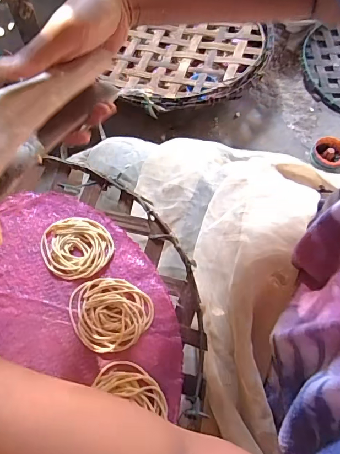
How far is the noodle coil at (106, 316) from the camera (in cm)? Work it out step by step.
Endpoints: (69, 316), (154, 316)
True size ≈ 8.3 cm
Size in pixels = 154 - 69 = 85 px
Focal length ≈ 380 px
Distance = focal length * true size / size in pixels = 380 * 8.3 / 85 = 37.1 cm
